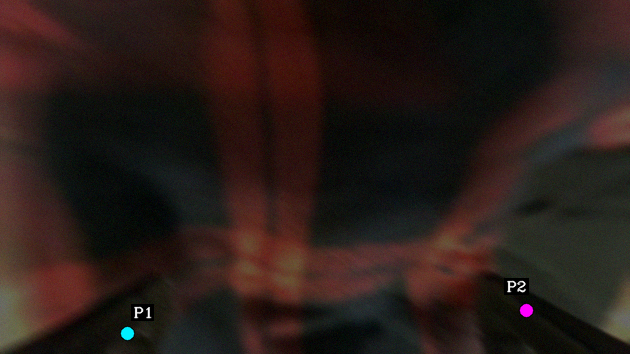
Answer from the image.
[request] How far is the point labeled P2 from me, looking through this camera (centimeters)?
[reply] About 7.3 cm.
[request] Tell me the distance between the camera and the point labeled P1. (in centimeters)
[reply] About 7.3 cm from the camera.
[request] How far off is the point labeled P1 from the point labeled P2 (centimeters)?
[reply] I get 9.2 cm.
